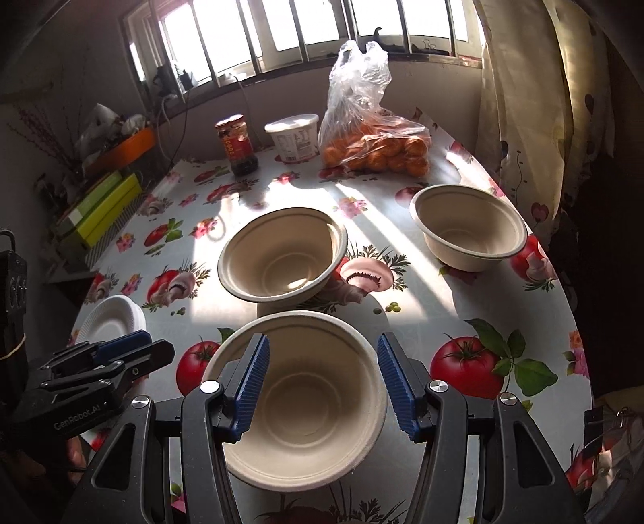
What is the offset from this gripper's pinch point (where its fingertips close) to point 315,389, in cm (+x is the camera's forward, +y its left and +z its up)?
(5.7, 0.6, -5.7)

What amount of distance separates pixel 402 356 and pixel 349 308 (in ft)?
0.455

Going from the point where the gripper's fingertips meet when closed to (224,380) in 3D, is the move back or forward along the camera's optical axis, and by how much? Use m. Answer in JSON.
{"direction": "back", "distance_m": 0.047}

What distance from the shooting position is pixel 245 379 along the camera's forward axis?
3.30 inches

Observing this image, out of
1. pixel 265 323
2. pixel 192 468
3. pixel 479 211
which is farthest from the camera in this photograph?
pixel 479 211

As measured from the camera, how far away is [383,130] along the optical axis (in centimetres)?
38.0

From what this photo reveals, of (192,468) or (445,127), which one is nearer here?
(192,468)

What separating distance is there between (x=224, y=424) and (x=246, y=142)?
0.554 m

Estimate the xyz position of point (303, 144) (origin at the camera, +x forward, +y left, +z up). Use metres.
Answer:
(0.474, 0.038, 0.275)

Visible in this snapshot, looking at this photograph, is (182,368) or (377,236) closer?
(182,368)

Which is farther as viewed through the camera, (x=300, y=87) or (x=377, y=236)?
(x=300, y=87)

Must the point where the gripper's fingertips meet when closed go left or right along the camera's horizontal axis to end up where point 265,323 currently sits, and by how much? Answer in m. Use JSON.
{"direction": "left", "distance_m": 0.043}

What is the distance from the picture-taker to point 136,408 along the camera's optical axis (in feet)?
0.188

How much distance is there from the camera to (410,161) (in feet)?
1.187

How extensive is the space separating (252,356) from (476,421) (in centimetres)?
9.1

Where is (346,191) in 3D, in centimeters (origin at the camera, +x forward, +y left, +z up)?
(37.8, -4.0, 13.1)

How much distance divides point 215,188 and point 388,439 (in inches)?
22.18

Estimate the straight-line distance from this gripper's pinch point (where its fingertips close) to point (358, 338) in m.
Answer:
0.043

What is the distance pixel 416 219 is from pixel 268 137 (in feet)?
2.018

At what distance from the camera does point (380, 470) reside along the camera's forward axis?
0.439 ft

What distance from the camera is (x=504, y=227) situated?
0.221 metres

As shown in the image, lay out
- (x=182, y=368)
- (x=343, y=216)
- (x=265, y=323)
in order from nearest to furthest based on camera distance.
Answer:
(x=265, y=323) → (x=182, y=368) → (x=343, y=216)

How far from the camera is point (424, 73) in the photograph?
1.524ft

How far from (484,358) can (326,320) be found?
5.62 inches

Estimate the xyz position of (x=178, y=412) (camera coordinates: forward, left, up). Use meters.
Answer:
(0.065, 0.049, -0.047)

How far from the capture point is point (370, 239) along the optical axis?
29.4 cm

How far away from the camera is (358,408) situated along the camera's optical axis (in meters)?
0.155
